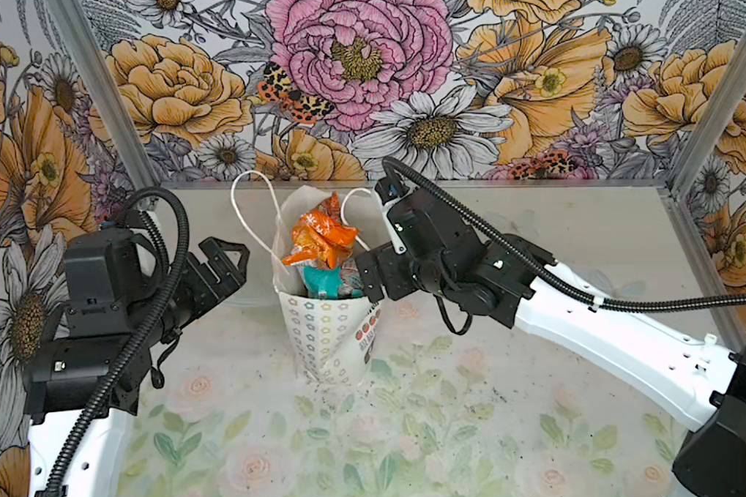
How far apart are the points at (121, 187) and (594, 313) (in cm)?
102.7
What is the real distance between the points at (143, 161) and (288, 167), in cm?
31.0
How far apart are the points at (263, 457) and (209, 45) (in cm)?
72.0
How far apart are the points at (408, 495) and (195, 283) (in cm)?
46.5
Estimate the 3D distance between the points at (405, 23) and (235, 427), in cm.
74.4
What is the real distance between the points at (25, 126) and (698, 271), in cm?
123.0
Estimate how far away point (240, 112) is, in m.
1.130
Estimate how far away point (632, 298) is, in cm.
105.5
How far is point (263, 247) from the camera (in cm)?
76.7
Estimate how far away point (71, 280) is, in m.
0.485
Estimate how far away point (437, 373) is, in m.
0.955
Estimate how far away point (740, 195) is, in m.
1.075
